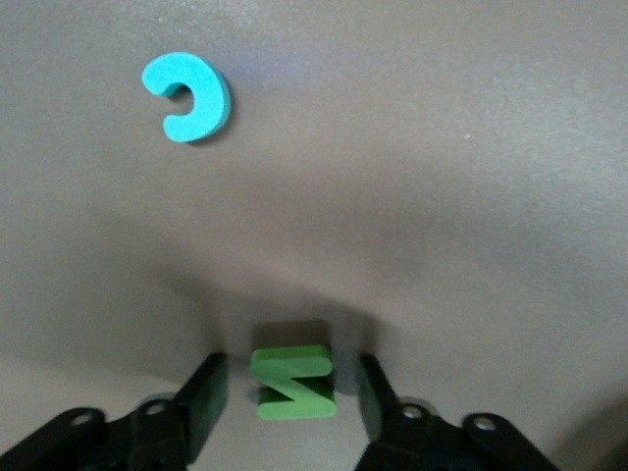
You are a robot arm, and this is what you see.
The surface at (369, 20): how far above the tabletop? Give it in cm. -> 0.0 centimetres.
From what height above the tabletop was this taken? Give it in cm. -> 12.5 centimetres.
